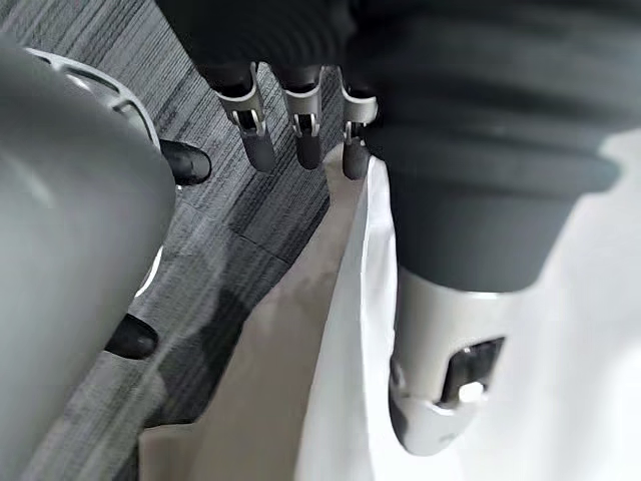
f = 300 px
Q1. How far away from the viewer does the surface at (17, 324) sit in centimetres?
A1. Approx. 7.7 cm

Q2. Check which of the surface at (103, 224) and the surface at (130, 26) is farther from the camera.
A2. The surface at (130, 26)

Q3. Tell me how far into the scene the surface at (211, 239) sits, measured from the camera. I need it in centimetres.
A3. Approx. 60.1 cm

